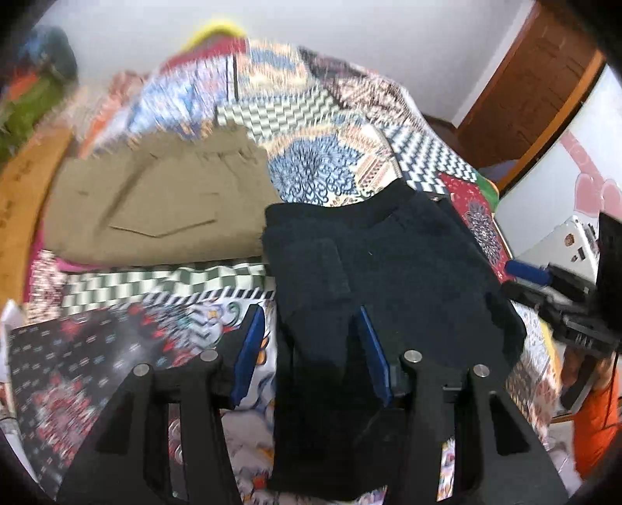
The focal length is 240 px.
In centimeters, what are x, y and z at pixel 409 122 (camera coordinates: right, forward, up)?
(20.2, 41.2, 26.7)

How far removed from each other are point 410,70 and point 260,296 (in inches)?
73.85

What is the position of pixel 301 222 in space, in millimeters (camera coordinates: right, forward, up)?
(-9, 186, 23)

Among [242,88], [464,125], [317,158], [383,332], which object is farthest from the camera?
[464,125]

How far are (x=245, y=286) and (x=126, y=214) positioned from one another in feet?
0.48

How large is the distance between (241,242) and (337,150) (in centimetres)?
15.2

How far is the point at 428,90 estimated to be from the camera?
1.45m

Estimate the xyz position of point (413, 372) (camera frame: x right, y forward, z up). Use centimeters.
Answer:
(3.4, 6.7, -4.1)

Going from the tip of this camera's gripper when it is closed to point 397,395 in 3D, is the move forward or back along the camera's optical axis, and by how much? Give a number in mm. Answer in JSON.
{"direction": "back", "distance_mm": 69}

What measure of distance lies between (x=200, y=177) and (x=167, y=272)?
10.4 centimetres

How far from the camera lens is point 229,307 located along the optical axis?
0.19m

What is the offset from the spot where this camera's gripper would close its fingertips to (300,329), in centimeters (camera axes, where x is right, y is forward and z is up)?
(-0.7, 0.4, -1.1)

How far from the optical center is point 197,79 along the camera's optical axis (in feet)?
1.11

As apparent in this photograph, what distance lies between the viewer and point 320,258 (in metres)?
0.16

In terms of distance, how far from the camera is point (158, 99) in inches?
12.24

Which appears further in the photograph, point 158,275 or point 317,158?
point 317,158

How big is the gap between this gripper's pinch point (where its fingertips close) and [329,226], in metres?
0.08

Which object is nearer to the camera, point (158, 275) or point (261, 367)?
point (261, 367)

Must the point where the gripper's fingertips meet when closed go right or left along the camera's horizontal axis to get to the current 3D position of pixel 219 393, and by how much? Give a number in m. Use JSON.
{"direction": "left", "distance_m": 0.028}

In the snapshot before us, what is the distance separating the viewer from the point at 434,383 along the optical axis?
60mm

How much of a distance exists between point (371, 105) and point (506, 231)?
125.6 cm

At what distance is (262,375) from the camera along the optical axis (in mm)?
167

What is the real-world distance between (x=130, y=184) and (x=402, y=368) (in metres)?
0.29

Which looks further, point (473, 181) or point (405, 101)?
point (405, 101)

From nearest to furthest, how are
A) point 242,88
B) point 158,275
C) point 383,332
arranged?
point 383,332, point 158,275, point 242,88

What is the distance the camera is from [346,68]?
0.47m

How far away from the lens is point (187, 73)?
33.8 cm
